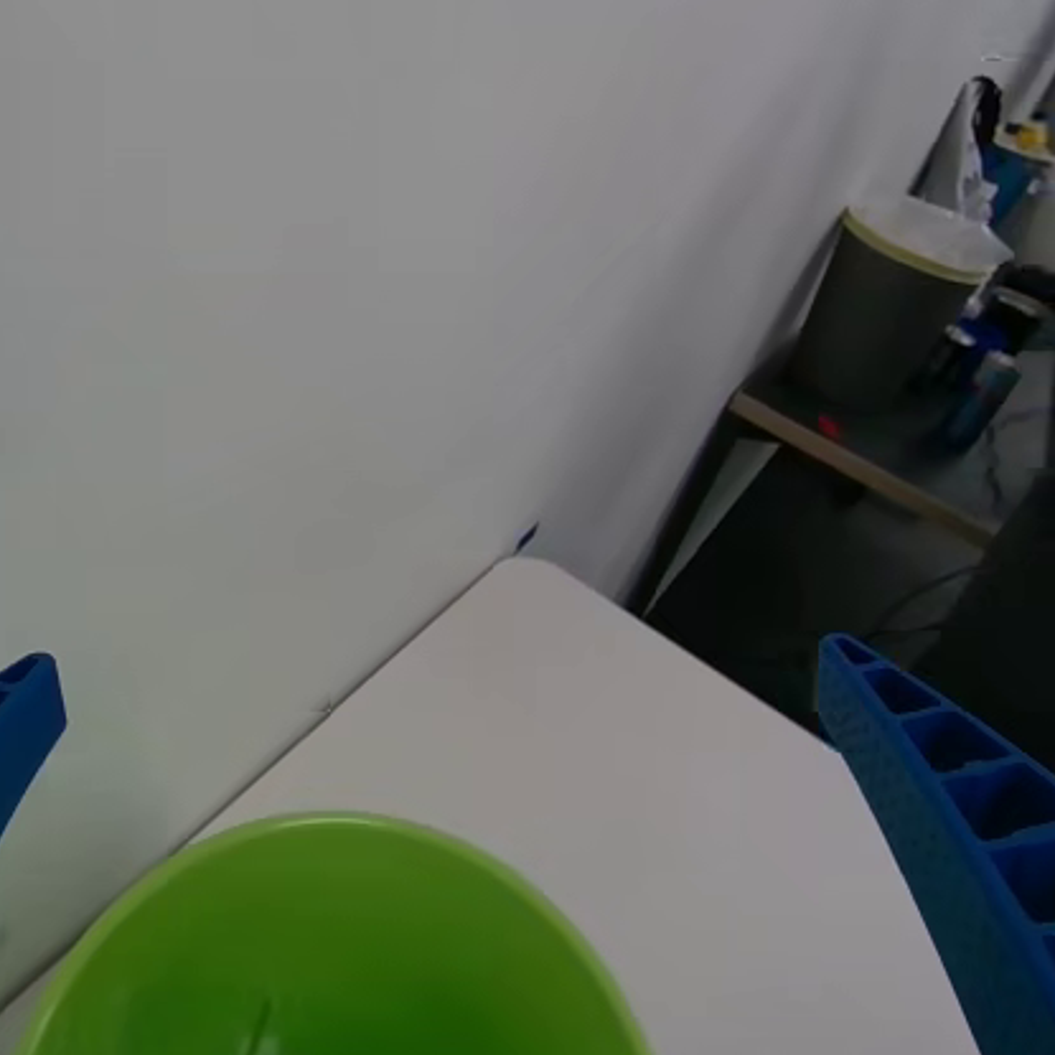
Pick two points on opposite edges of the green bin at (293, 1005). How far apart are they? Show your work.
Actual size ≈ 15.4 cm
Edges: (39, 1007), (624, 1007)
Apparent size = 624 - 39 = 585 px
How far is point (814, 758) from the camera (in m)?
0.674
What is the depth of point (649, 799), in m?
0.613
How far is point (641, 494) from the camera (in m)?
1.136
